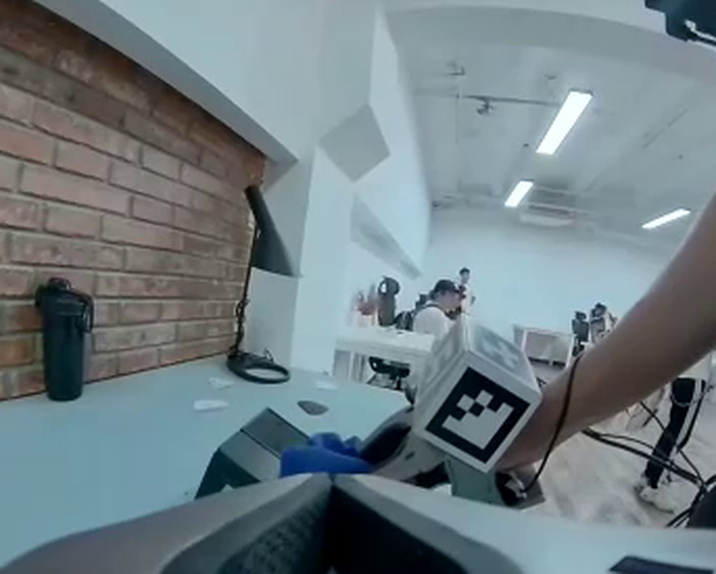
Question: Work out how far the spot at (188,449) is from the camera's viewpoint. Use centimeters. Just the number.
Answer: 39

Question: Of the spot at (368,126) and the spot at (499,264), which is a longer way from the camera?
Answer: spot at (499,264)

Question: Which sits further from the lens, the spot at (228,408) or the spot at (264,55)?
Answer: spot at (264,55)

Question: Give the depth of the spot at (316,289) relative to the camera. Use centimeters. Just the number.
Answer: 112

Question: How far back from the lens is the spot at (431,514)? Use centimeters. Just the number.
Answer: 8

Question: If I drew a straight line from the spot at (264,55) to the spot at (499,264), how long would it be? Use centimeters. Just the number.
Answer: 493

